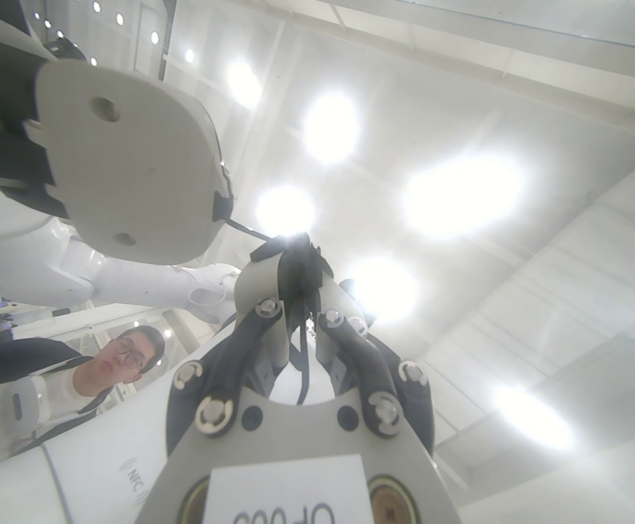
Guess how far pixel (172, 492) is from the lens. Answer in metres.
Somewhere near 0.049 metres.
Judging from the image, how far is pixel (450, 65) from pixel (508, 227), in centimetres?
271.8 centimetres or so.
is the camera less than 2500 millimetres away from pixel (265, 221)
no
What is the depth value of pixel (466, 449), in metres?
The camera is 3.913 metres from pixel (466, 449).
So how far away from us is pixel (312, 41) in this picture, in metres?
Approximately 3.851 metres.
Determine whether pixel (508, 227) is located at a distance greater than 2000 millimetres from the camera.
yes
